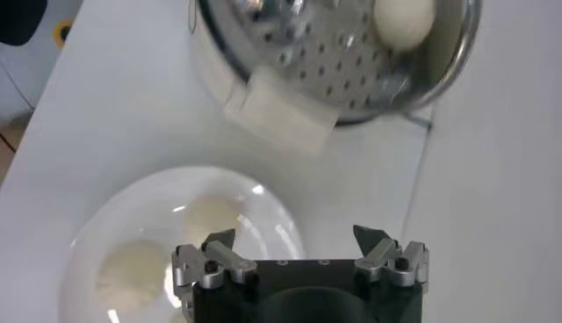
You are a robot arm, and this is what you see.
(1) Tell me the distance from the viewpoint to the spot at (338, 275). [cm]
Solution: The spot at (338, 275) appears at a camera distance of 15.2 centimeters.
(2) What's the distance from my viewpoint to the spot at (195, 74), in cm?
Solution: The spot at (195, 74) lies at roughly 40.3 centimeters from the camera.
(3) How far from the camera would you say the basket bun is, in cm?
Solution: The basket bun has a depth from the camera of 31.2 centimeters.
(4) Where in the image do you see a plate, and how far from the camera (in cm)?
Solution: (264, 211), 42.1 centimeters
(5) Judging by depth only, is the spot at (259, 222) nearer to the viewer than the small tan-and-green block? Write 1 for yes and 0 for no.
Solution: I'd need a view that shows the small tan-and-green block, and this one doesn't.
